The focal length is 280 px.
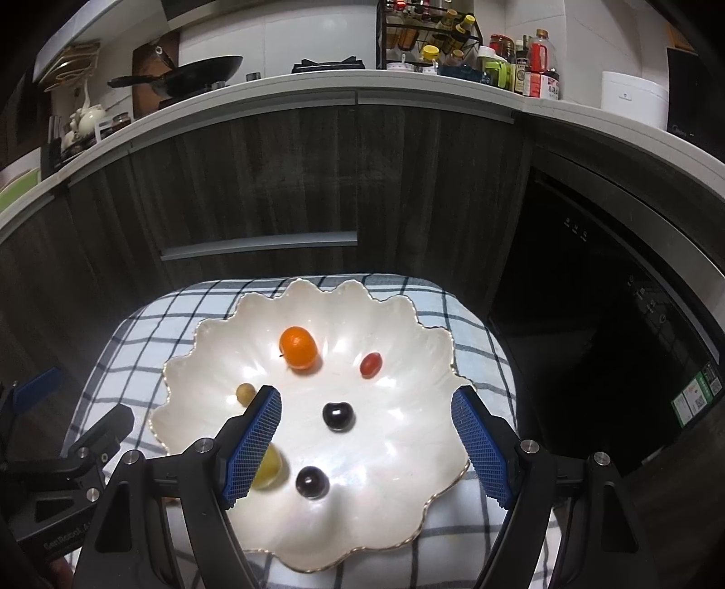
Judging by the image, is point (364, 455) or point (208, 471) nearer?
point (208, 471)

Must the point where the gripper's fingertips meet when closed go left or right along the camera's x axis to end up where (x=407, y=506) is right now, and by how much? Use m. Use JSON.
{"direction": "right", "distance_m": 0.029}

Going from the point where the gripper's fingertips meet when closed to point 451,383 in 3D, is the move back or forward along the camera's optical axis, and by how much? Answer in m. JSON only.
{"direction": "forward", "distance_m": 0.098}

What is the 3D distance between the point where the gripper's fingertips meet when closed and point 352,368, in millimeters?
177

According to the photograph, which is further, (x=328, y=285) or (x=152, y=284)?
(x=152, y=284)

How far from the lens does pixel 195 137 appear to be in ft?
1.49

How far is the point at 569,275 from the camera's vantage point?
1.432 ft

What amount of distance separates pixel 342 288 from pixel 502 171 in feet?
1.74

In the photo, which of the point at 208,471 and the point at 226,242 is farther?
the point at 226,242

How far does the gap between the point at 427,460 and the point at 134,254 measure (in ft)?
3.06

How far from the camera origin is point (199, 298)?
0.40 metres

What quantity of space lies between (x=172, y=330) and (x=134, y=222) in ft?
1.70

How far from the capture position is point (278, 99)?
431mm

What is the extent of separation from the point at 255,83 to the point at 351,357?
54.7cm

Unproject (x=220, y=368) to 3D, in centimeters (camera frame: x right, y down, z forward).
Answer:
(-16.1, 6.2, 27.4)

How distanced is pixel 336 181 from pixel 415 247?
26.3cm

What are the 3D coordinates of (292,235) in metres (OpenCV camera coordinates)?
(-0.184, -0.191, 0.662)

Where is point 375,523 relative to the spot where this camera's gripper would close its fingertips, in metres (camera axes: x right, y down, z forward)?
(0.006, 0.120, 0.034)

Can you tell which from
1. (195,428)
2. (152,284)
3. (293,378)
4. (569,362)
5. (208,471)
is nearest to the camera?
(208,471)

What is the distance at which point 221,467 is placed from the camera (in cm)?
6.5

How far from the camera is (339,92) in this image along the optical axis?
0.43 metres

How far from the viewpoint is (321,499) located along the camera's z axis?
196 mm

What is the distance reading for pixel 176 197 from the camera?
547 millimetres

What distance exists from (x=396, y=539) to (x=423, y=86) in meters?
0.66

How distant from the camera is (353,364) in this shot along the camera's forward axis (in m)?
0.31

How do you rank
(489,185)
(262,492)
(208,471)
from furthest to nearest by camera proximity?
1. (489,185)
2. (262,492)
3. (208,471)

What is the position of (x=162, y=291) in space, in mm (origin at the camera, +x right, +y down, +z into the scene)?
(-668, -69, 738)
